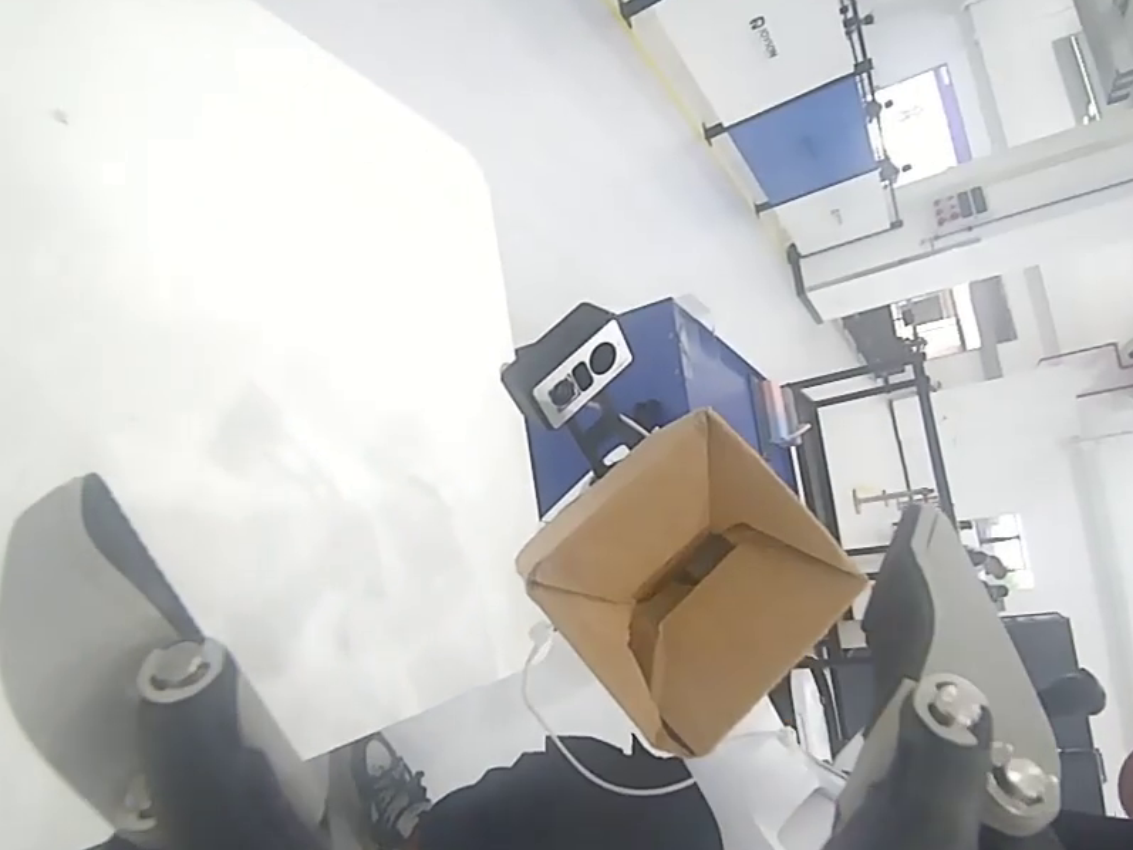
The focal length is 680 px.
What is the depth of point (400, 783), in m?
1.336
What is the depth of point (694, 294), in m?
3.820
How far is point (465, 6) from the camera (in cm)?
234.1
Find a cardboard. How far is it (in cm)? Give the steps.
Location: (700, 619)
Endpoints: (590, 669), (792, 493)
Span in pixels = √((792 − 590)² + (669 − 493)²) = 268 px
Actual span ≈ 7.8 cm
Distance from the camera = focal length × actual span ÷ span in pixels = 680 × 7.8 ÷ 268 = 19.8 cm
